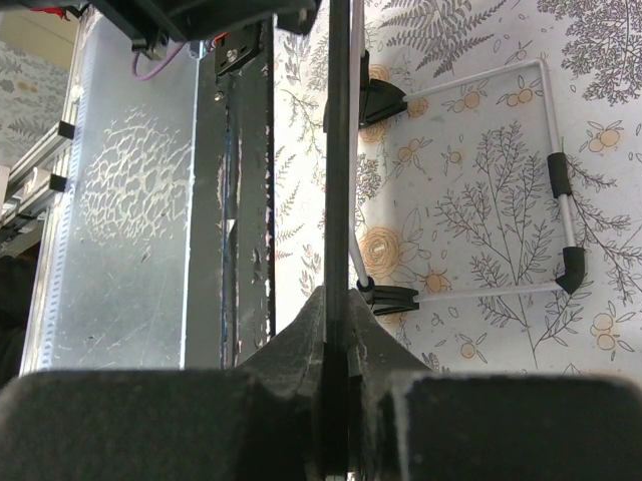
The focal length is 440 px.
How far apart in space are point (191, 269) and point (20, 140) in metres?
1.999

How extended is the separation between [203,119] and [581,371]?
463 mm

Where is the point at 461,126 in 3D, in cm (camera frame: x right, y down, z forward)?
(10.0, -8.1, 30.5)

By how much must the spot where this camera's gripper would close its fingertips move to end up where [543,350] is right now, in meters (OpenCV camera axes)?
(0.121, 0.043, 0.091)

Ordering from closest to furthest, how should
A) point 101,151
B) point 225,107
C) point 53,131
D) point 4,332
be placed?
point 225,107 < point 101,151 < point 53,131 < point 4,332

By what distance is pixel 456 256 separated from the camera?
286 millimetres

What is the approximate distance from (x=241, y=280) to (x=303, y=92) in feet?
0.622

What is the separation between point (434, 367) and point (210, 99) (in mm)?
408

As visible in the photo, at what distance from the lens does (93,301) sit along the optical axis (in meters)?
0.606

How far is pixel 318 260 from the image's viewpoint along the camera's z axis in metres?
0.362

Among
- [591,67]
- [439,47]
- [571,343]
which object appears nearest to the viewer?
[571,343]

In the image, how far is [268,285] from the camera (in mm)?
393

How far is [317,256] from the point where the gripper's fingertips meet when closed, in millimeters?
215

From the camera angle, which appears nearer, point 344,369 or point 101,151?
point 344,369

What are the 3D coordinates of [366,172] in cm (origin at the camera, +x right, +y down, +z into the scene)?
(3.7, -5.5, 35.1)

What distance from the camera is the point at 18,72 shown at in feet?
6.732

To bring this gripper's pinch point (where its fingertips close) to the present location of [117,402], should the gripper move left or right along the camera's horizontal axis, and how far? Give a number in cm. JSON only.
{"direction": "left", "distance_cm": 2.1}

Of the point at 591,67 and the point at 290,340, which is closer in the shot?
the point at 290,340

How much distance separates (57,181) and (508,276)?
0.778 m

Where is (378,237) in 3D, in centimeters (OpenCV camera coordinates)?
(4.4, -0.2, 32.9)

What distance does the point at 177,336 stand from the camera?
0.461 m

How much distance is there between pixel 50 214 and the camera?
78.8 centimetres

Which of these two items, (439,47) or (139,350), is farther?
(139,350)

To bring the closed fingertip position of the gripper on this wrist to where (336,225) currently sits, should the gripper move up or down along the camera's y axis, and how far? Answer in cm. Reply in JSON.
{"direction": "up", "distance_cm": 2.3}

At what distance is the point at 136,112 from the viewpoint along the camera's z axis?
65.3cm

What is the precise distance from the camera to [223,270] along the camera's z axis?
437 millimetres

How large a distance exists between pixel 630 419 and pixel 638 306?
234 mm
